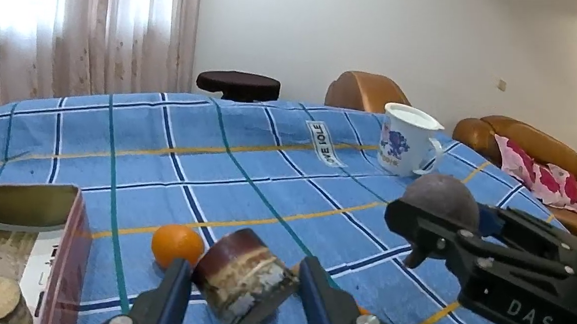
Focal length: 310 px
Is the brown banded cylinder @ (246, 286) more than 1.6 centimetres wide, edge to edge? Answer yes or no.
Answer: yes
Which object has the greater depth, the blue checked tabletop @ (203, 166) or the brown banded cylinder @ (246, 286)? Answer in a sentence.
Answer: Looking at the blue checked tabletop @ (203, 166) and the brown banded cylinder @ (246, 286), the one further back is the blue checked tabletop.
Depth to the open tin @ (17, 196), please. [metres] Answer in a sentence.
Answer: The open tin @ (17, 196) has a depth from the camera of 0.208 metres.
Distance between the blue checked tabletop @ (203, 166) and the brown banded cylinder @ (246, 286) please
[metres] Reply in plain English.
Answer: Straight-line distance, the blue checked tabletop @ (203, 166) to the brown banded cylinder @ (246, 286): 0.284 metres.
